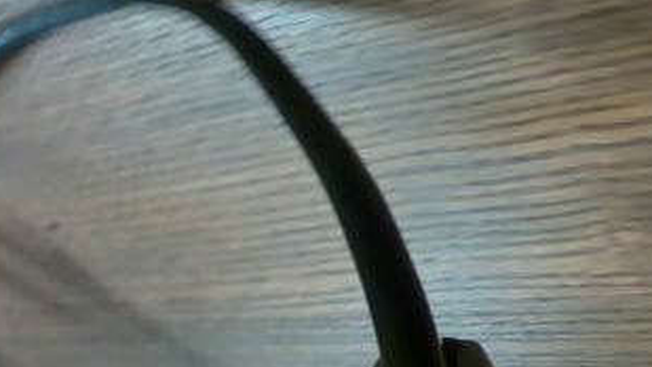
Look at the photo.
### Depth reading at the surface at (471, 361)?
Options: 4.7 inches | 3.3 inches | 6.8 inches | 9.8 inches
3.3 inches

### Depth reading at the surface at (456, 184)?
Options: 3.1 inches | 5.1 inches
5.1 inches

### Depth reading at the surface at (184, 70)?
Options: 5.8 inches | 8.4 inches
5.8 inches

